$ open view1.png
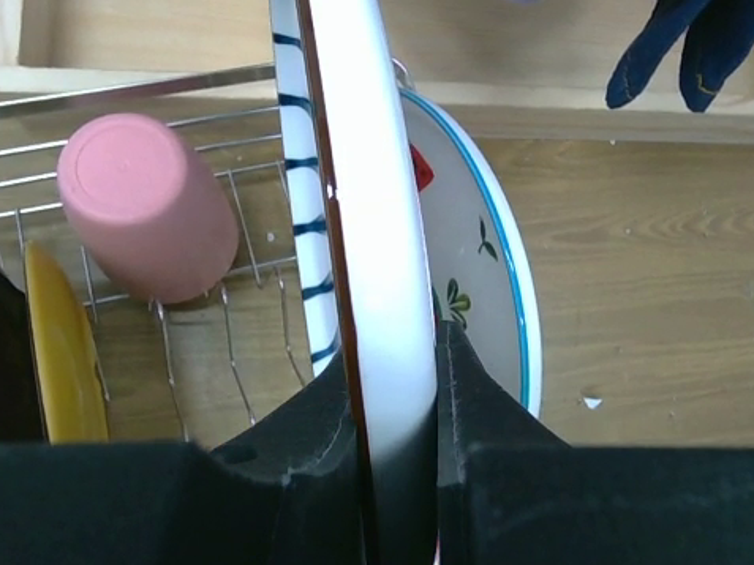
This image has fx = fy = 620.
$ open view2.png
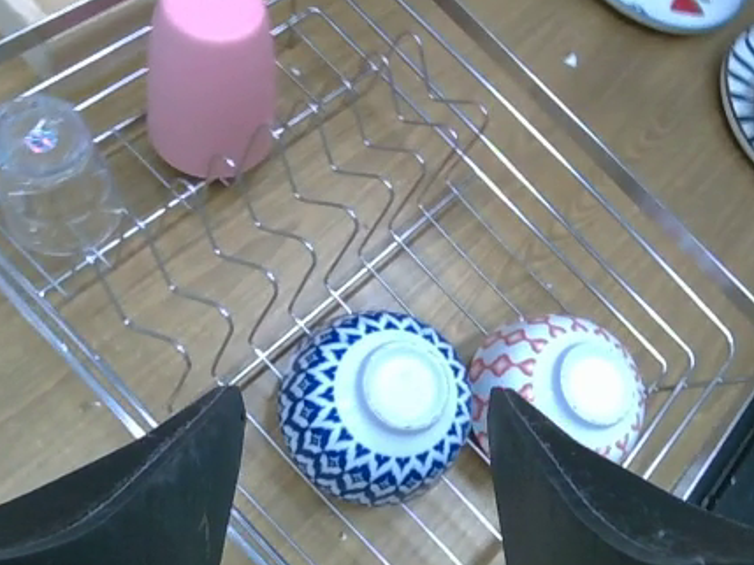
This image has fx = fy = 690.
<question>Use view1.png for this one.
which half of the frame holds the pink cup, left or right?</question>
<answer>left</answer>
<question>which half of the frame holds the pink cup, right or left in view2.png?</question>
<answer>left</answer>
